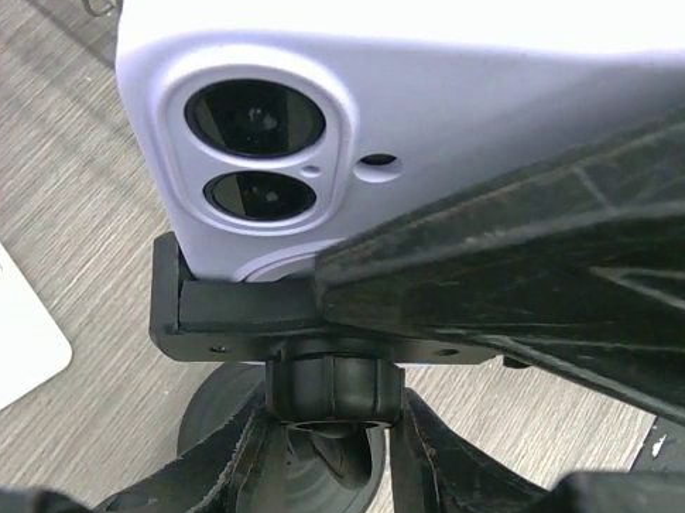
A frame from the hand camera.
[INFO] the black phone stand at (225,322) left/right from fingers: Left 2 cm
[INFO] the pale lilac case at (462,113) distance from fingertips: 10 cm
